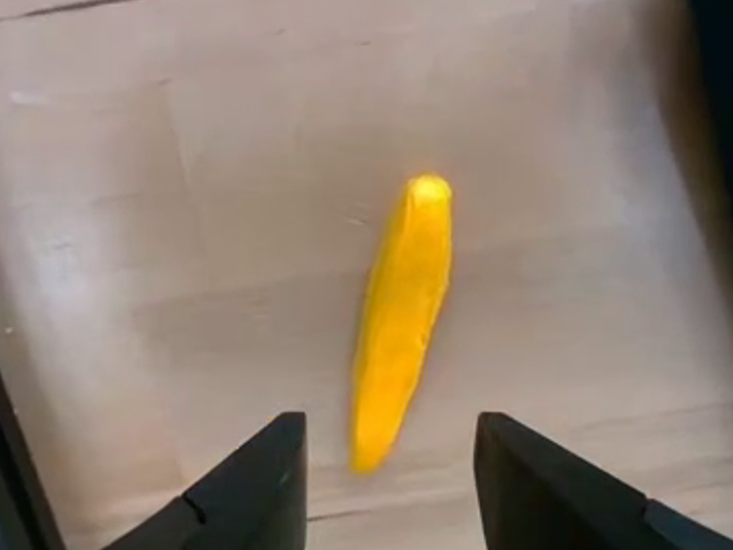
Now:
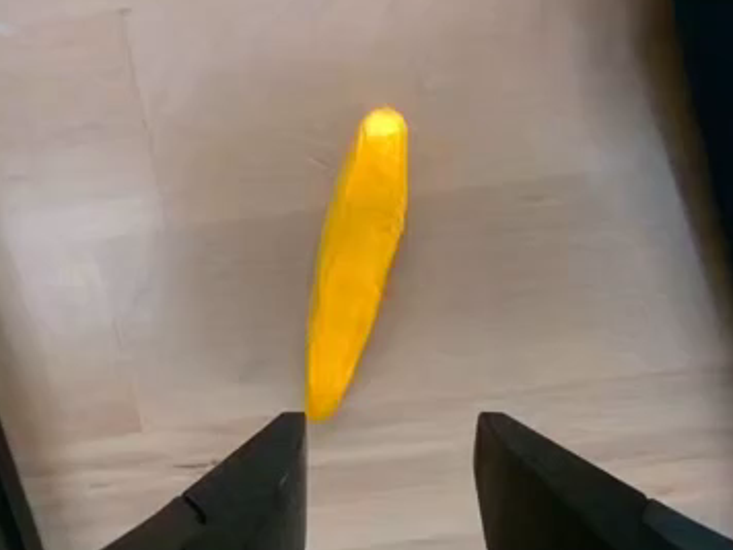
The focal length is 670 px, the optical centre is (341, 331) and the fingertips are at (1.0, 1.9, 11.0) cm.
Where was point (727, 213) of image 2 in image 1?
out of view
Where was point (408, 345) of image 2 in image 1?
[448, 393]
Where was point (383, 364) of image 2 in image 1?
[424, 415]
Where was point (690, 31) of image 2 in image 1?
[717, 95]
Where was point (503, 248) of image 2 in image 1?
[540, 299]
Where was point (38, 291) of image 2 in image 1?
[79, 354]
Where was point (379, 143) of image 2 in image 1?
[426, 208]
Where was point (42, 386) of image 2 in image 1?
[84, 446]
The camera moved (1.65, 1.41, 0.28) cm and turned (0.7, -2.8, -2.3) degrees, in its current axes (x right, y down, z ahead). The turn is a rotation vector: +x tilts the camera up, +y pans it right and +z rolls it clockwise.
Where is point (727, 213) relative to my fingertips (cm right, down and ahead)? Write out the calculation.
In image 1: out of view, so can't triangulate
Depth ~ 13.4 cm
Right of the camera = (x - centre x) * depth / focal length = (727 - 341) * 13.4 / 670 = 7.7 cm
Down from the camera = (y - centre y) * depth / focal length = (213 - 331) * 13.4 / 670 = -2.4 cm
Offset = (right, down, depth) - fingertips = (7.7, -2.4, 13.4) - (1.0, 1.9, 11.0) = (6.7, -4.3, 2.4) cm
Is that point where the fingertips would close? no
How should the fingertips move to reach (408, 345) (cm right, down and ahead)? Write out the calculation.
In image 1: (448, 393)
Lens distortion: small
Corrected for the turn = (448, 393) rotated by (-0.7, 2.8, 2.3) degrees = (479, 407)
Shift in x = 479 - 408 = 71 px
Pixels from centre = 479 - 341 = 138 px
Depth = (focal length * move right - pixels from centre * move ahead) / shift = (670 * 1.65 - 138 * 0.28) / 71 = (1105.5 - 38.64) / 71 = 1066.86 / 71 = 15.0 cm
Right of the camera = (x - centre x) * depth / focal length = (408 - 341) * 15.0 / 670 = 1.5 cm
Down from the camera = (y - centre y) * depth / focal length = (345 - 331) * 15.0 / 670 = 0.3 cm
Offset = (right, down, depth) - fingertips = (1.5, 0.3, 15.0) - (1.0, 1.9, 11.0) = (0.5, -1.6, 4.0) cm
Is that point where the fingertips would close? no
